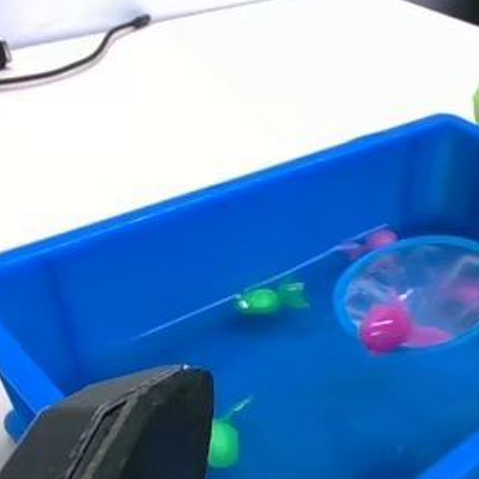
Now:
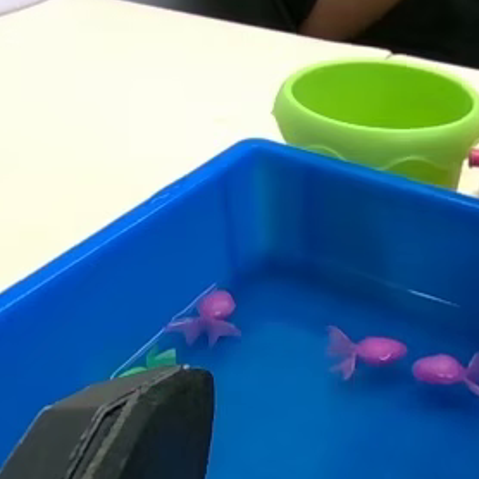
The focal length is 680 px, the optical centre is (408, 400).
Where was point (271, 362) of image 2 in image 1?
hidden
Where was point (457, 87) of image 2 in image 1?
out of view
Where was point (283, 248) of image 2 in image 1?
[450, 212]
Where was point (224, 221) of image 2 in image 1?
[405, 175]
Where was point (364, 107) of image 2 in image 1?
out of view
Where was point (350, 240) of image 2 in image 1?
out of view
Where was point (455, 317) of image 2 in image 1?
out of view
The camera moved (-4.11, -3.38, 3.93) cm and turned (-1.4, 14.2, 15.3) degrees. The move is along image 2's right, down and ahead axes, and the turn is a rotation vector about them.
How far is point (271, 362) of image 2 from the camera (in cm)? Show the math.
Match in image 1: hidden, so can't triangulate
Depth: about 31.9 cm
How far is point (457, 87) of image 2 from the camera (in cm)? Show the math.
Match in image 1: out of view, so can't triangulate
Depth: about 38.9 cm
